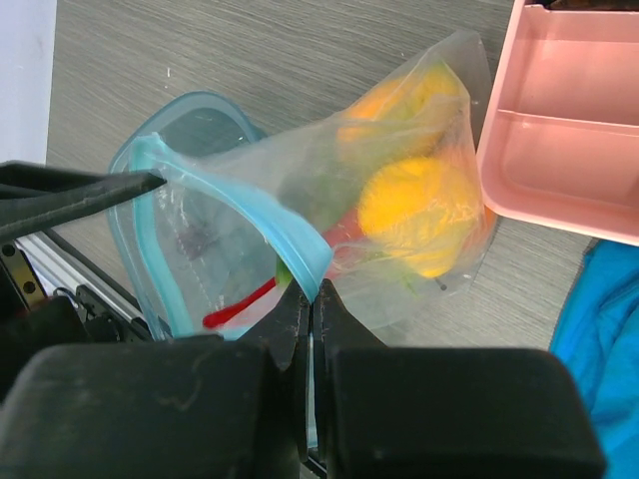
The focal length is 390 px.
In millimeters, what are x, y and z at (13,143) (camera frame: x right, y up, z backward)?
(-519, 162, -652)

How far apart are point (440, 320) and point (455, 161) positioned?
175mm

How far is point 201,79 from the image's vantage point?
453 mm

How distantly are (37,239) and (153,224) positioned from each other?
632 mm

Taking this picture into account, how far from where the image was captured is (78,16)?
0.533 meters

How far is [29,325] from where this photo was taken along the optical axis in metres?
0.180

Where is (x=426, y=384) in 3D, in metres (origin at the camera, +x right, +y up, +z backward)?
(0.009, -0.012, -0.033)

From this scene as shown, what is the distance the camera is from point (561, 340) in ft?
1.034

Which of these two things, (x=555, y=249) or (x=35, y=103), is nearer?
(x=555, y=249)

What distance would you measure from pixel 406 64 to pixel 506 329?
247mm

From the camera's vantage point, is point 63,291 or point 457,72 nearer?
point 457,72

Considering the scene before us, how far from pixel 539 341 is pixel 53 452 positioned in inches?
14.72

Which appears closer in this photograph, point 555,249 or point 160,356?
point 160,356

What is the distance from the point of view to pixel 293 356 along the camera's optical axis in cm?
7.4

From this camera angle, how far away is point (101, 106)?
0.547 metres

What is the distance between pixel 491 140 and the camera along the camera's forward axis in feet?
0.839

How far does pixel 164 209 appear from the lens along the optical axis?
0.754 feet

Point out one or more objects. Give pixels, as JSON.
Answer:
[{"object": "zipper", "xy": [251, 205]}]
